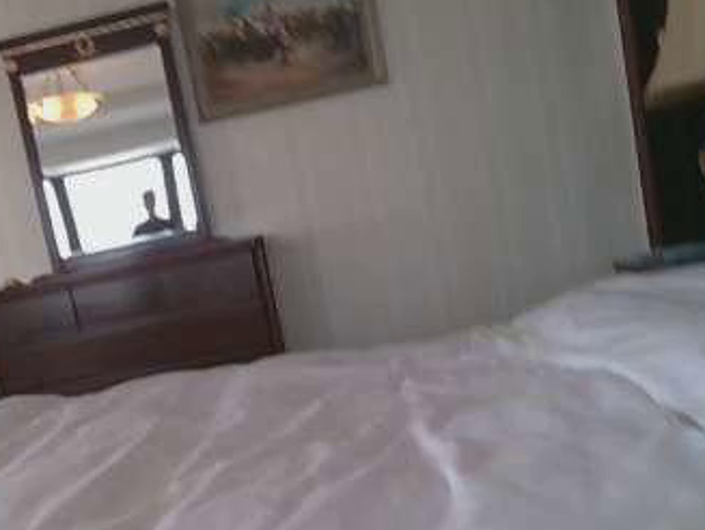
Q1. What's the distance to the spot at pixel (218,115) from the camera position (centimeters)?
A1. 362.1

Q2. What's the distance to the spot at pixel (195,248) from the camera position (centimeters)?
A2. 316.6

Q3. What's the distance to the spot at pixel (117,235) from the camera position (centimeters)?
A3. 359.4

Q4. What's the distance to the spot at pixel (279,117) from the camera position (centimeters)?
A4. 364.7

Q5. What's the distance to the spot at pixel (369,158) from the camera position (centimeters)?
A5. 367.4

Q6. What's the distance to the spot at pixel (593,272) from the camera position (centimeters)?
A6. 370.2

